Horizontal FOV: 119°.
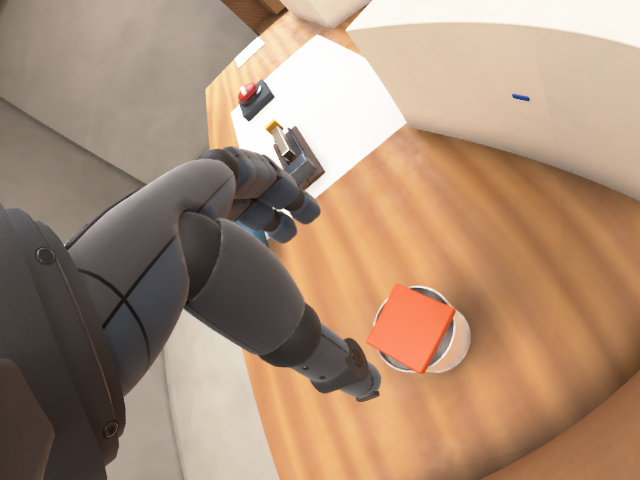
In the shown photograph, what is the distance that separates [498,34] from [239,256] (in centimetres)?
25.0

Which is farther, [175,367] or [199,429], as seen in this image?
[175,367]

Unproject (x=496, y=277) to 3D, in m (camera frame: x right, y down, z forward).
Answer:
(0.177, 0.038, 0.272)

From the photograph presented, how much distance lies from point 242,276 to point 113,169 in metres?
3.36

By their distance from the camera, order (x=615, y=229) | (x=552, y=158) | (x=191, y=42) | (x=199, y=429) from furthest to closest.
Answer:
1. (x=191, y=42)
2. (x=199, y=429)
3. (x=552, y=158)
4. (x=615, y=229)

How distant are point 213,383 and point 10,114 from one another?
2.96 metres

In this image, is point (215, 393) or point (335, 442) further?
point (215, 393)

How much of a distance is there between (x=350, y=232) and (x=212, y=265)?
34.3 cm

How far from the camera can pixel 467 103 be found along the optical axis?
28.2cm

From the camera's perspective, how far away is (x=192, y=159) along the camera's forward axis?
287.7 cm

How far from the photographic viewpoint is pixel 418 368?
0.657ft

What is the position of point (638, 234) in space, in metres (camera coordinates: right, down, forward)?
(0.313, -0.005, 0.186)

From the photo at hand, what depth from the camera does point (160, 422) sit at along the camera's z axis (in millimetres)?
1522

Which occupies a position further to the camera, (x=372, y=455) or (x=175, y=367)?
(x=175, y=367)

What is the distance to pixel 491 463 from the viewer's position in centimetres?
19.9

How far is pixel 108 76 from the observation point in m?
1.95

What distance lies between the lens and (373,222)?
1.279 feet

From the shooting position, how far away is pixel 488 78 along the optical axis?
227mm

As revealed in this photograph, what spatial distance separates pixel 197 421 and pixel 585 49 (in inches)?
78.76

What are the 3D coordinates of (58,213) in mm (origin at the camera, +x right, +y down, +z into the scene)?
(-2011, -204, 1757)

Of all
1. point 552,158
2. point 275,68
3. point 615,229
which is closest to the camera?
point 615,229

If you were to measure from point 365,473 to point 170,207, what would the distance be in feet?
1.10

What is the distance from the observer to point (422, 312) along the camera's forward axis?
216 millimetres
